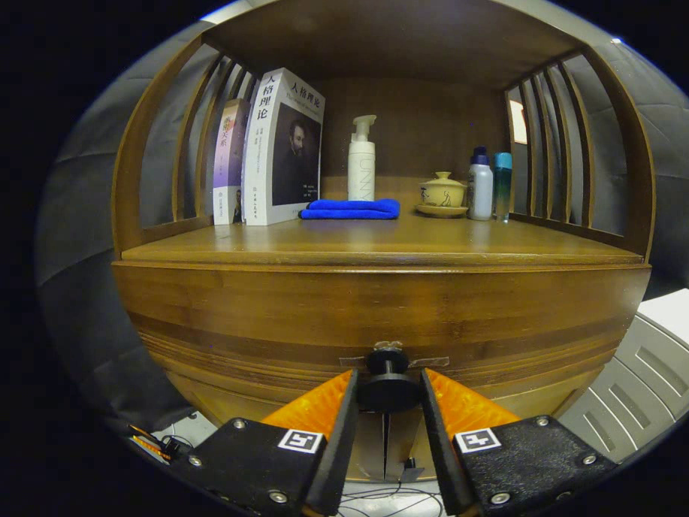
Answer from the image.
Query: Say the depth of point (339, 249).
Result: 143 mm
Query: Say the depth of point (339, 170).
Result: 476 mm
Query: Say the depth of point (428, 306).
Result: 134 mm
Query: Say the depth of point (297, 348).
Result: 150 mm
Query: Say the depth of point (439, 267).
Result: 129 mm
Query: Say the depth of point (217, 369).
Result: 167 mm
